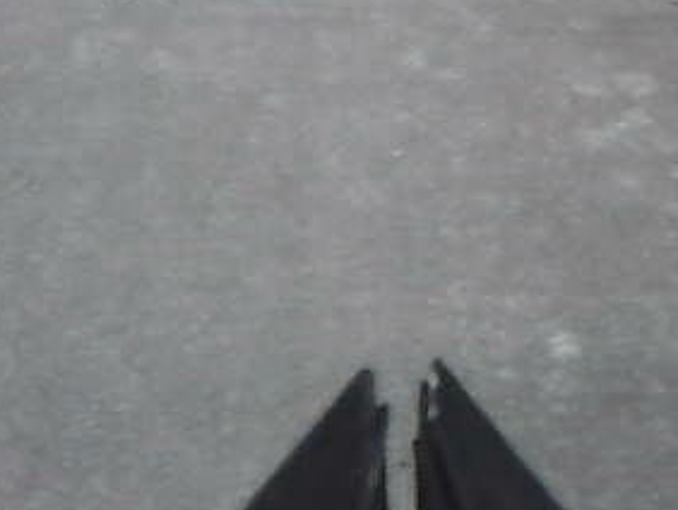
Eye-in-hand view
The camera depth at the spot at pixel (441, 301) is 31 centimetres.
The camera depth at the spot at pixel (405, 301) is 31 centimetres.
The camera depth at the spot at pixel (450, 34) is 43 centimetres.
The camera depth at the spot at pixel (37, 152) is 35 centimetres.
The camera depth at the spot at pixel (494, 350) is 29 centimetres.
The camera depth at the spot at pixel (109, 289) is 30 centimetres.
In this image, the depth of the spot at pixel (311, 3) is roughly 44 centimetres.
Measured point to point, the spot at pixel (450, 34) and the spot at pixel (405, 301) are 16 centimetres apart.
